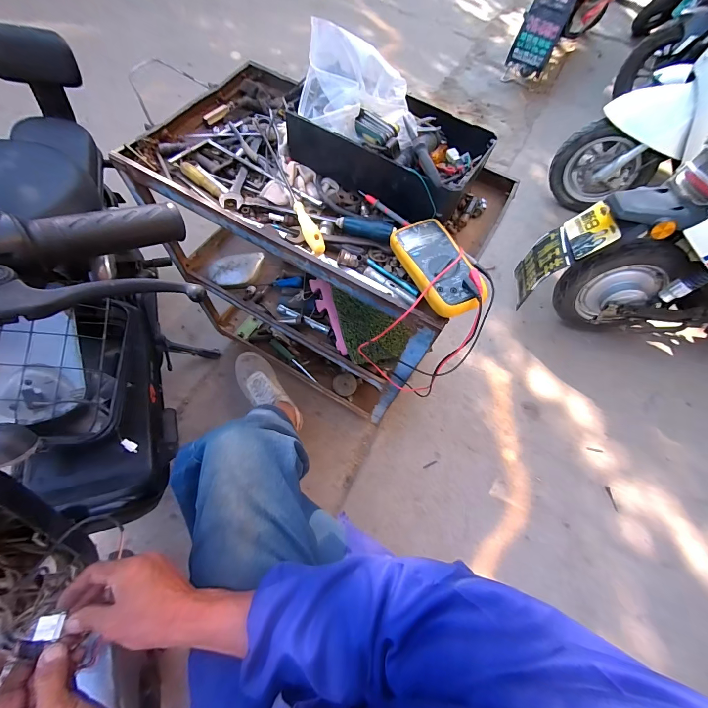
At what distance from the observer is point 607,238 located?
3.046ft

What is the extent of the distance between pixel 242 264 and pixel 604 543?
4.259ft

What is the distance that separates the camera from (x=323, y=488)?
3.325 feet

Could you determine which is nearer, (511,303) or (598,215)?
(598,215)

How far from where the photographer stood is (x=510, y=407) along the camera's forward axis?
1.149m

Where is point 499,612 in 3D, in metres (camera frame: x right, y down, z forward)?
(0.123, 0.218, 0.276)

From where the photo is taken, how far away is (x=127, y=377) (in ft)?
2.525

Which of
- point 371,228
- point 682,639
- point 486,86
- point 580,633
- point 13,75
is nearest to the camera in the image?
point 580,633

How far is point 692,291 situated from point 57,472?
1.687 m

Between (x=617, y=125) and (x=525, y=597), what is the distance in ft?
5.135

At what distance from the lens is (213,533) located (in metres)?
0.408

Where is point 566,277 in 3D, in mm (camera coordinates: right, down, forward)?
(724, -262, 1116)

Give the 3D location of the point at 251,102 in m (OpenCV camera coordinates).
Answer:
(-0.215, -0.528, 0.689)

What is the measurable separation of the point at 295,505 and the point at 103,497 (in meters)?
0.484

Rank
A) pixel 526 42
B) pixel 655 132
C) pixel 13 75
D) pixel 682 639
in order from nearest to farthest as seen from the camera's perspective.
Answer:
pixel 13 75, pixel 682 639, pixel 655 132, pixel 526 42

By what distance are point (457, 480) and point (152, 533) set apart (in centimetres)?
92.5

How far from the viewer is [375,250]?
0.565m

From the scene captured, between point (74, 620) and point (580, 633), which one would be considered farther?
point (74, 620)

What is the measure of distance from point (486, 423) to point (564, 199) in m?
1.097

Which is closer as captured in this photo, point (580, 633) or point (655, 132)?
point (580, 633)

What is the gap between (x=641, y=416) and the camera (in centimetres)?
113.2

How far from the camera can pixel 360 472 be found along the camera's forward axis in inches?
40.69

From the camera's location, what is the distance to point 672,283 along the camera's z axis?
3.206 feet
